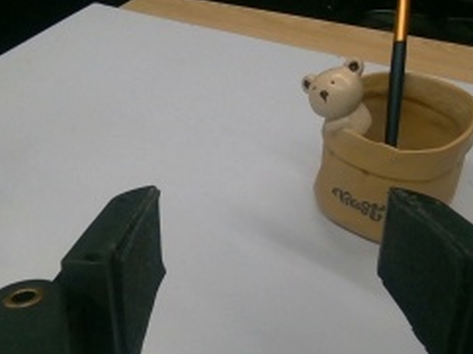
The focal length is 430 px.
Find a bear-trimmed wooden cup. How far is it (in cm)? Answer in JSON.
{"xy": [366, 165], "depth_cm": 21.9}
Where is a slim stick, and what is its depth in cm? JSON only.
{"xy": [403, 6], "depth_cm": 23.4}
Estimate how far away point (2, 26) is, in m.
0.837
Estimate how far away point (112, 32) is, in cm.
54.1
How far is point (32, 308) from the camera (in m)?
0.066
